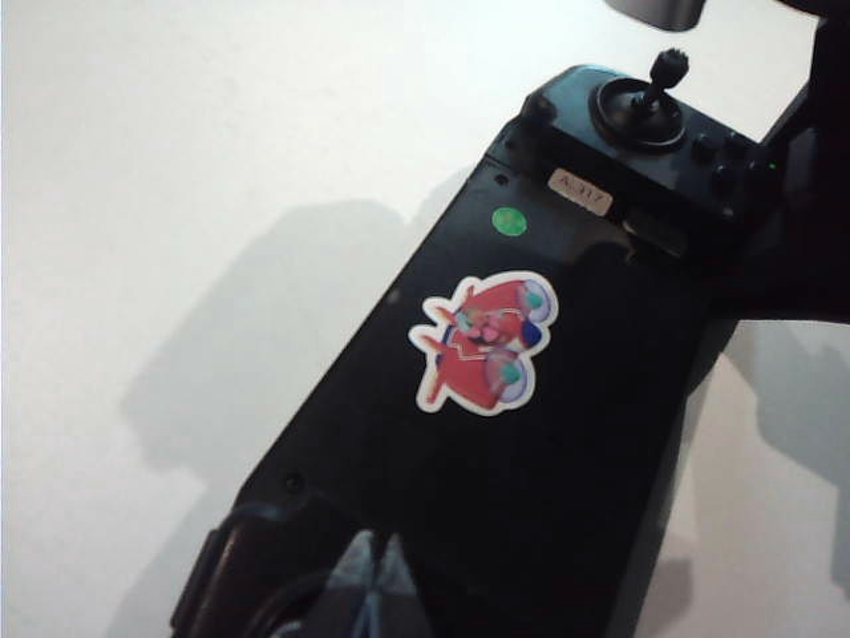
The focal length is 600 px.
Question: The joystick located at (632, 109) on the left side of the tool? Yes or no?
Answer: No.

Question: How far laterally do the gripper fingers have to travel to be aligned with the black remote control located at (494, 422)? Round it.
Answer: 2 centimetres right.

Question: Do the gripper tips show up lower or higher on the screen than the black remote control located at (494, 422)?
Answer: Lower.

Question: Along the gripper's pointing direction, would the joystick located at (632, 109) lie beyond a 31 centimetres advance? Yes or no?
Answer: No.

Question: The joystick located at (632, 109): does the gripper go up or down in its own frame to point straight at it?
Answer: Up.

